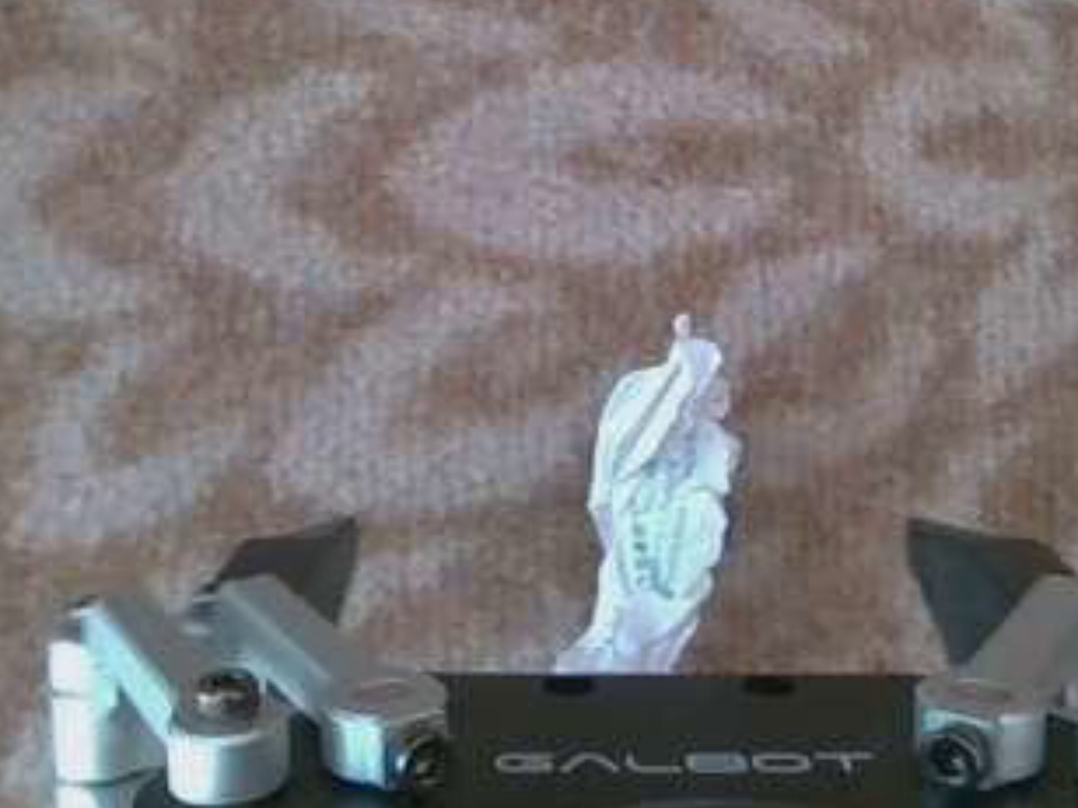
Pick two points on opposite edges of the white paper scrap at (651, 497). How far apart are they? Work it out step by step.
Actual size ≈ 2.4 cm
Edges: (589, 487), (728, 510)
Size in the image = √((728 − 589)² + (510 − 487)²) = 141 px
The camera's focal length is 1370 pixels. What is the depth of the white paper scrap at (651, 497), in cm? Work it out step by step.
Distance from the camera = focal length × actual size / size in the image = 1370 × 2.4 / 141 = 23.3 cm
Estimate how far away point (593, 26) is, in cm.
25.3
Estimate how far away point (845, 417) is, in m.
0.246
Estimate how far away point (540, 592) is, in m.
0.241
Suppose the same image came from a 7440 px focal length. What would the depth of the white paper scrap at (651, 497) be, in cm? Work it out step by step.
Distance from the camera = focal length × actual size / size in the image = 7440 × 2.4 / 141 = 126.6 cm
